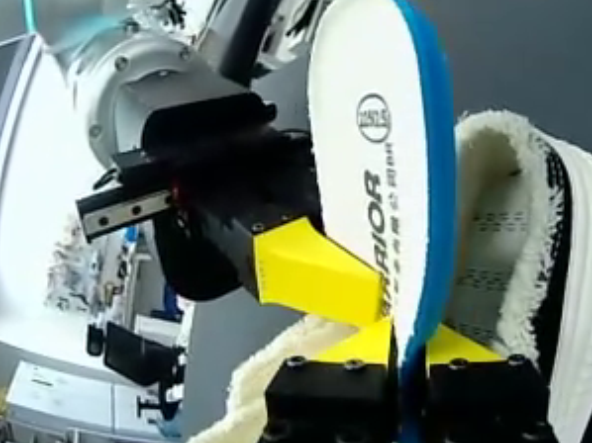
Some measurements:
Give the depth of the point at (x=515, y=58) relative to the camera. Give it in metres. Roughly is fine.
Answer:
about 0.17 m
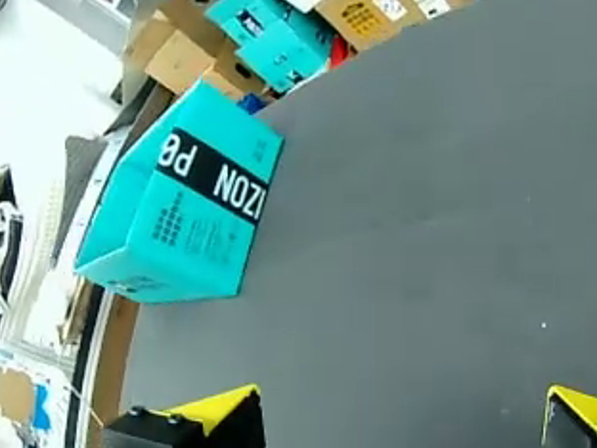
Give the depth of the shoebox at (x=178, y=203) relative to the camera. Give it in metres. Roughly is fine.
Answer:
about 0.43 m
